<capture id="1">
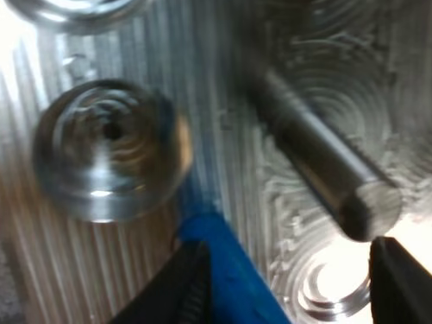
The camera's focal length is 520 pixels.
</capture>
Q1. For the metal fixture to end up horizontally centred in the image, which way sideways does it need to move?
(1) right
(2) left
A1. (1) right

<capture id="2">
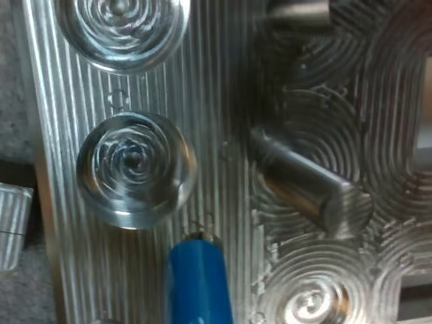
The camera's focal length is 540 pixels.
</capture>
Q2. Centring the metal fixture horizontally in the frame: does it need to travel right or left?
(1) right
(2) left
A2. (1) right

